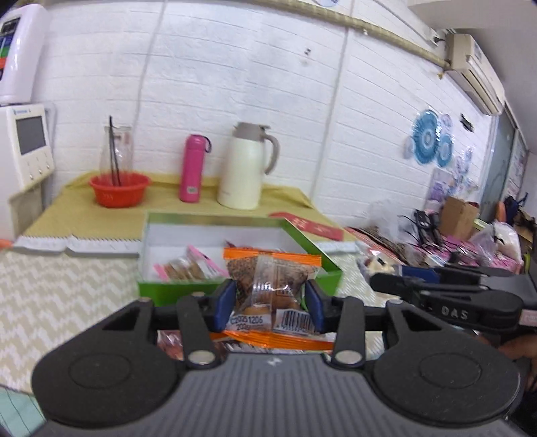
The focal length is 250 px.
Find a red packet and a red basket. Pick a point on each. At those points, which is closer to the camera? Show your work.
Red packet: at (325, 231), depth ≈ 71.5 cm
Red basket: at (110, 196), depth ≈ 52.6 cm
Comparison: 52.6 < 71.5
Answer: red basket
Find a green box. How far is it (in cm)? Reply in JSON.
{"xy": [168, 232], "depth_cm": 43.8}
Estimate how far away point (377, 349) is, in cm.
29.6
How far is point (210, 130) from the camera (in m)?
0.739
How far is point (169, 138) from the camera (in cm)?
69.6
